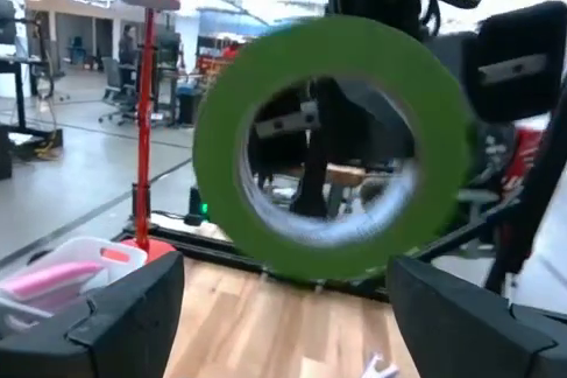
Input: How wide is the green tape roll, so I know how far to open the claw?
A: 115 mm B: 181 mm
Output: A: 115 mm
